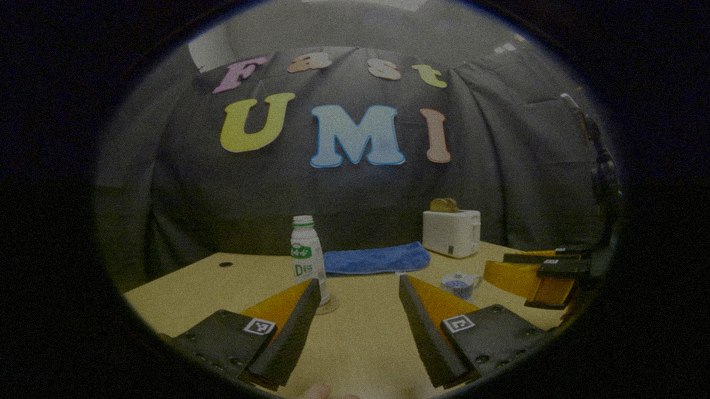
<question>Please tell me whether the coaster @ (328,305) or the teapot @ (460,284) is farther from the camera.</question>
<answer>the coaster</answer>
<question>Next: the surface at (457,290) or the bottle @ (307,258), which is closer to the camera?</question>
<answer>the surface at (457,290)</answer>
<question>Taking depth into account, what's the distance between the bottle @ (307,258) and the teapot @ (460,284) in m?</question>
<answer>roughly 0.271 meters</answer>
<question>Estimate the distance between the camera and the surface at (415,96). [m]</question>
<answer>roughly 0.755 meters</answer>
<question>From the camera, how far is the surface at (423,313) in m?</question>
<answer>roughly 0.080 meters</answer>
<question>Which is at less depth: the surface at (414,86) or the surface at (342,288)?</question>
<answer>the surface at (342,288)</answer>
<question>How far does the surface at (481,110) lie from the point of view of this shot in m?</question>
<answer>roughly 0.759 meters</answer>
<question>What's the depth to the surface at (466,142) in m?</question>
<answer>roughly 0.796 meters</answer>
